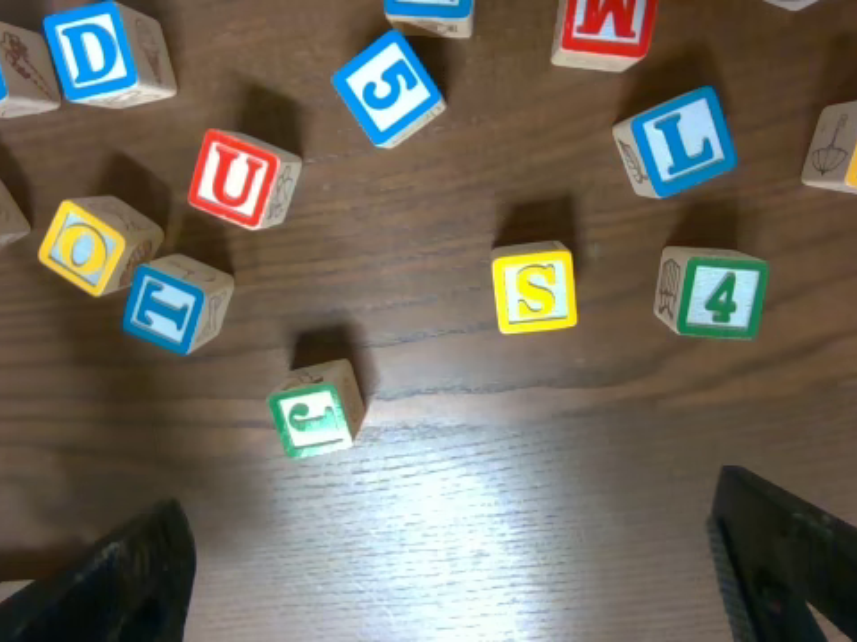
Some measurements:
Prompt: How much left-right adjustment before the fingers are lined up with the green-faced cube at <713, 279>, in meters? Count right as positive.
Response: 0.103

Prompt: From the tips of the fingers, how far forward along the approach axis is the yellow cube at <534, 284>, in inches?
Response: 5.3

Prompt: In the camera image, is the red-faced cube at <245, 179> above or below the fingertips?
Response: above

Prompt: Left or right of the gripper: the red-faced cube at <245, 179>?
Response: left

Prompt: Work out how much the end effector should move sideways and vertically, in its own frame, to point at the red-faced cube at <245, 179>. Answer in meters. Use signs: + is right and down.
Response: (-0.072, -0.028)

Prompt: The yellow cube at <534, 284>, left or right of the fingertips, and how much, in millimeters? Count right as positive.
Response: 38

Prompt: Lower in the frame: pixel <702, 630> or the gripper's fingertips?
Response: pixel <702, 630>

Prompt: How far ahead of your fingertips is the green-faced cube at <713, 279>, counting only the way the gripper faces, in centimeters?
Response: 12.9

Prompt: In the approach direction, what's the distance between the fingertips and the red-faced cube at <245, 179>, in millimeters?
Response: 149

